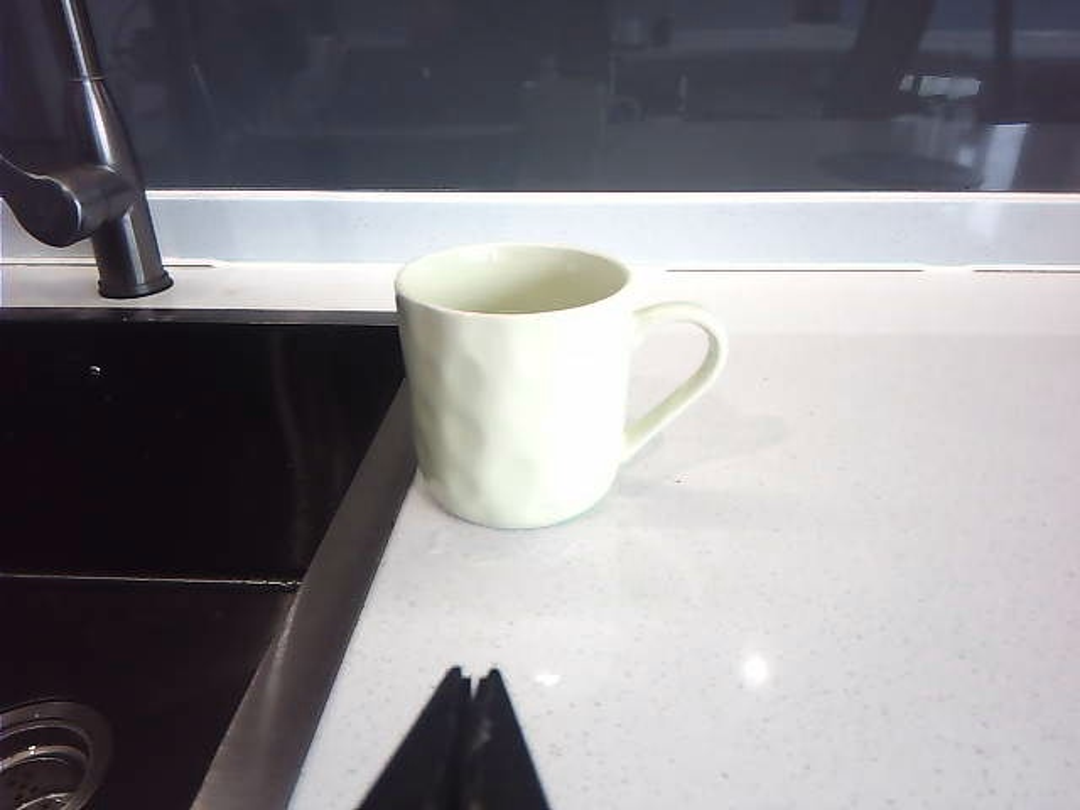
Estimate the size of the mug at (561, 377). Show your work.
Actual size: about 12.2 cm
Edge pixels: (412, 399), (725, 355)
Size in the image = sqrt((725 - 412)^2 + (399 - 355)^2) = 316 px
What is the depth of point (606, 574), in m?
0.276
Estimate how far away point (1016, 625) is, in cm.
25.3
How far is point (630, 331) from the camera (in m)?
0.286
